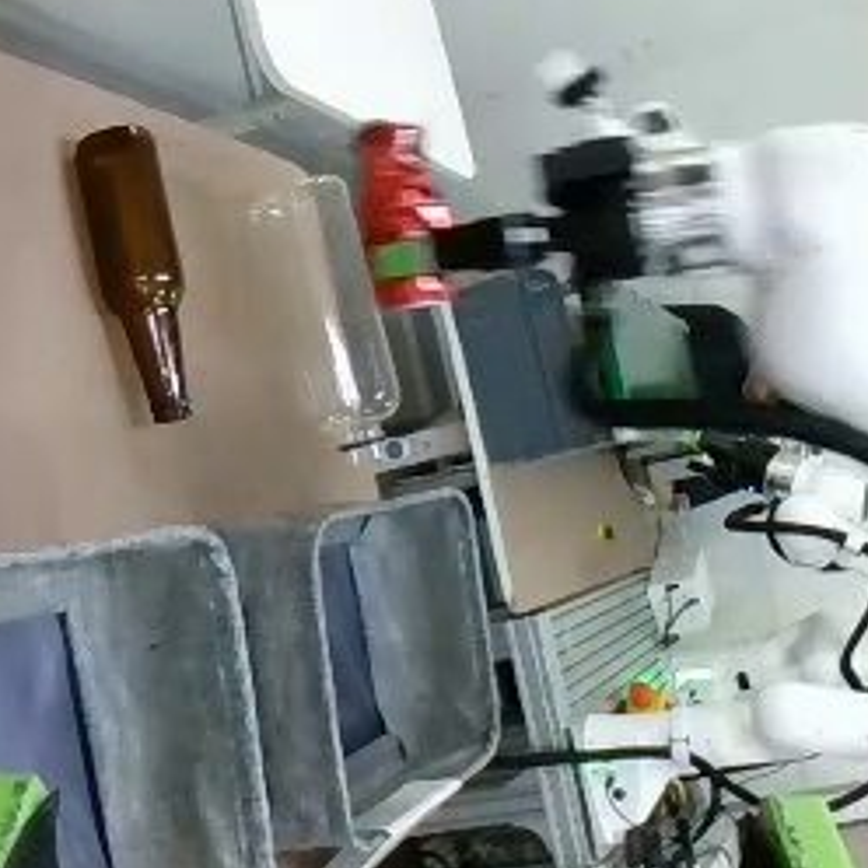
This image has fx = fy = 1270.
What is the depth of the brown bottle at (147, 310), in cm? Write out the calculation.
Real size ≈ 19.7 cm
Endpoints: (110, 132), (171, 423)
Size in the image = √((171 − 110)² + (423 − 132)²) = 297 px
Depth = focal length × real size ÷ size in the image = 1270 × 19.7 ÷ 297 = 84.2 cm
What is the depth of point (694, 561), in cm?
281.1
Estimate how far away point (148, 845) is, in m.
0.70
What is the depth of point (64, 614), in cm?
69.2
